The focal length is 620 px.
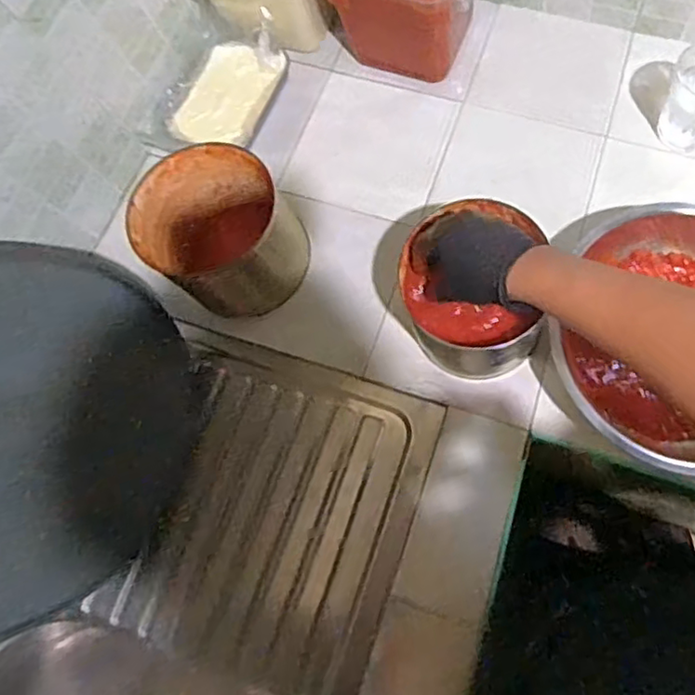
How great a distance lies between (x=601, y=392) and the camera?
2.159ft

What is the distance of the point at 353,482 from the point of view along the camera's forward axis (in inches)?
28.89

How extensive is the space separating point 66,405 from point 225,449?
169 mm

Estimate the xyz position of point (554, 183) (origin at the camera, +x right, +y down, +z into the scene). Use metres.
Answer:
(0.271, -0.210, 0.748)

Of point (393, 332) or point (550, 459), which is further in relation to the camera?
point (393, 332)

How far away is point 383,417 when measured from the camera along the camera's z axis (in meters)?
0.734

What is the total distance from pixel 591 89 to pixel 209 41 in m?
0.547

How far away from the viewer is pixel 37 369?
707 millimetres

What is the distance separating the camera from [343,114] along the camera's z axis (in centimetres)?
83.8

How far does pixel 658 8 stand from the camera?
28.34 inches

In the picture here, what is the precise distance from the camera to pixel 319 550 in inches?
28.63

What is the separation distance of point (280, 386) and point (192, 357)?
110mm

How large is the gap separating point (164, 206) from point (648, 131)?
60.7cm

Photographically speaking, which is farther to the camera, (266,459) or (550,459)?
(266,459)

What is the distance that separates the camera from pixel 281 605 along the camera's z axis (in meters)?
0.722

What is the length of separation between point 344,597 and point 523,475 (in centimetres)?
22.4

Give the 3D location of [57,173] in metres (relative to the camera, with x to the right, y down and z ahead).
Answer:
(-0.325, -0.207, 0.759)

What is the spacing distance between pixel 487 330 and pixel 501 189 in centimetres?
23.2

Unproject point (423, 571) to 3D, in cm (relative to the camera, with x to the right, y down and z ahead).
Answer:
(9.0, 22.8, 69.9)

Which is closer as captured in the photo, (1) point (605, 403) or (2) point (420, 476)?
(1) point (605, 403)

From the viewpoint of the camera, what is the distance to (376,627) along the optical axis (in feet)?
2.306
